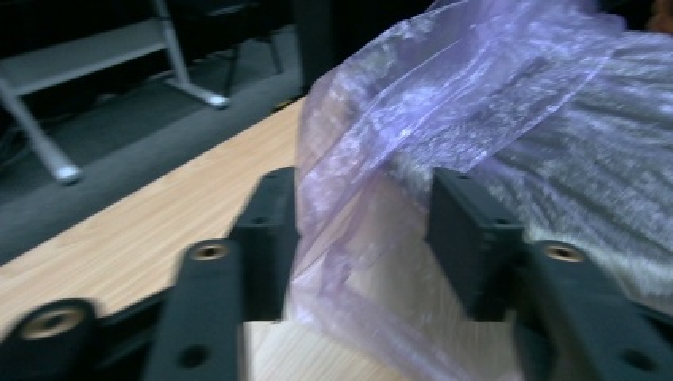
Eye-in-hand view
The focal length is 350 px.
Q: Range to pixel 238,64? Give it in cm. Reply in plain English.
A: From where the picture was taken, pixel 238,64 is about 227.9 centimetres away.
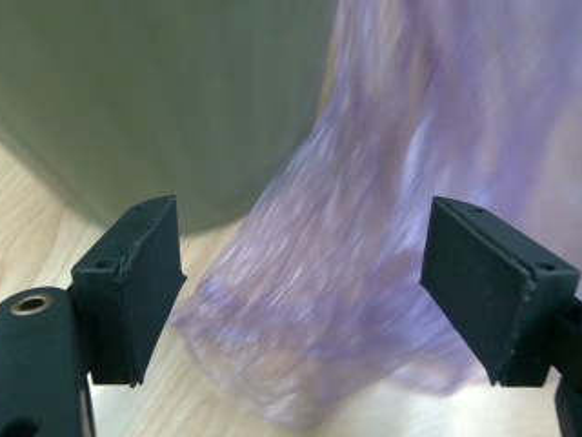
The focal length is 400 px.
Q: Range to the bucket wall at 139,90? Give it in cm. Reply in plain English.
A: From where the picture was taken, the bucket wall at 139,90 is about 11.8 centimetres away.
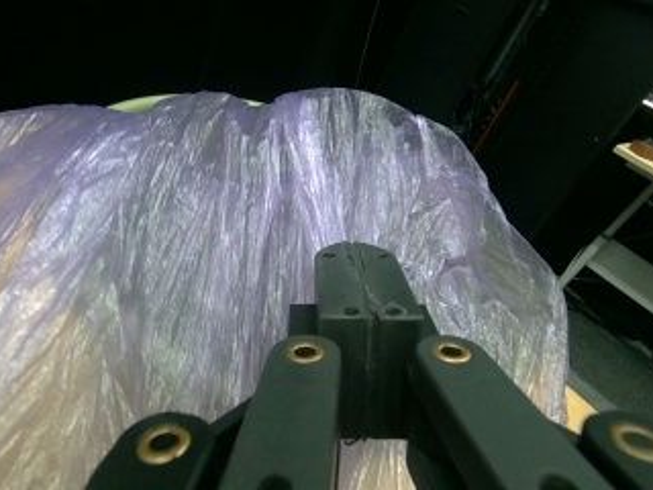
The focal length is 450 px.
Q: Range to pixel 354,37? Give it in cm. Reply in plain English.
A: From where the picture was taken, pixel 354,37 is about 152.1 centimetres away.
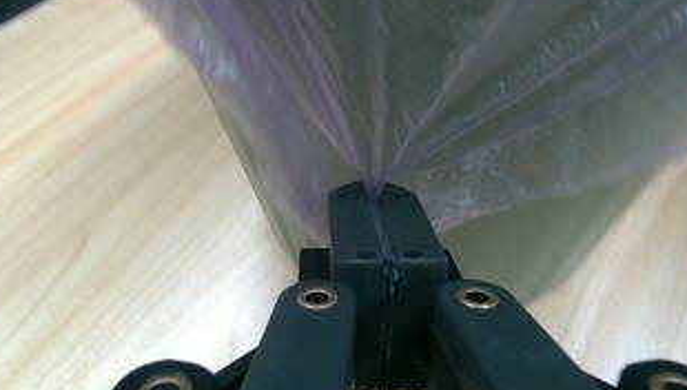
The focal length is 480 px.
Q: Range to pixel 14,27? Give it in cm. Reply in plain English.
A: From where the picture was taken, pixel 14,27 is about 38.5 centimetres away.
